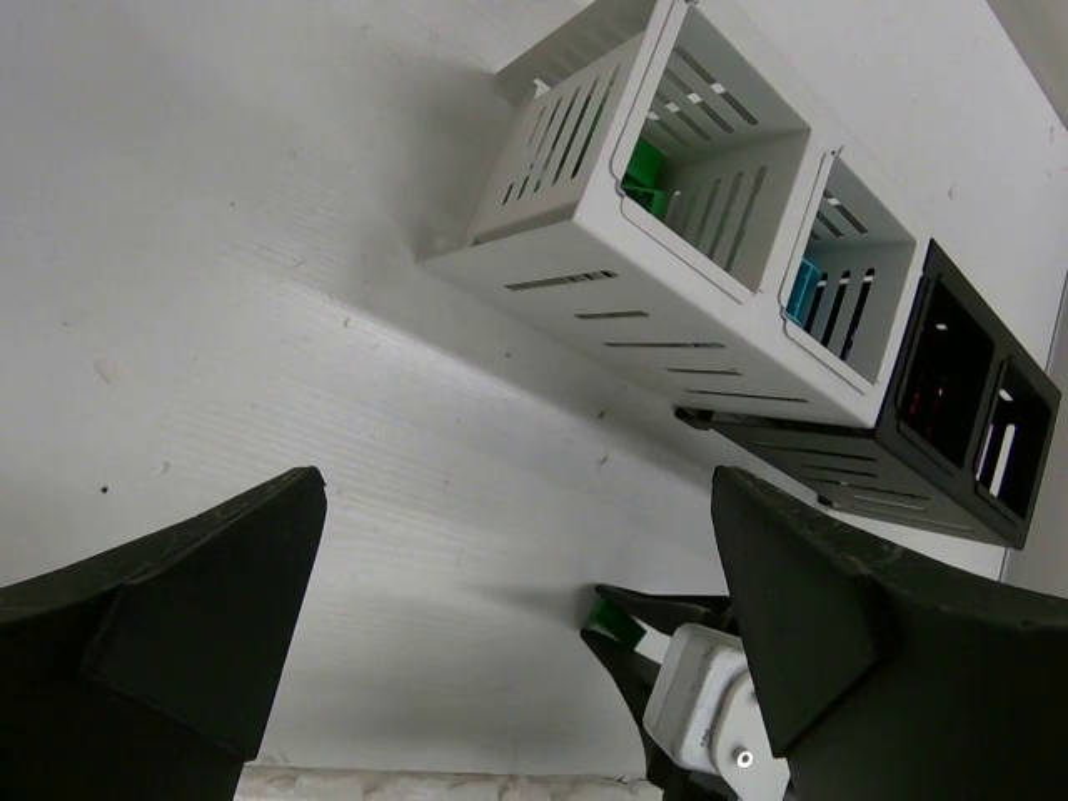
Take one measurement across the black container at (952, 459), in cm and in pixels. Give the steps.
True span ≈ 15.5 cm
Opposite edges: (823, 500), (1016, 340)
Span in the image = √((1016 − 823)² + (500 − 340)²) = 251 px
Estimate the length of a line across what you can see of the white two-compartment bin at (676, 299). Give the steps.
True span ≈ 20.7 cm
Opposite edges: (510, 129), (915, 285)
Span in the image = √((915 − 510)² + (285 − 129)²) = 434 px
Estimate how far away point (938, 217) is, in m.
0.561
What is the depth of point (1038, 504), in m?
0.740
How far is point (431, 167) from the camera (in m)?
0.311
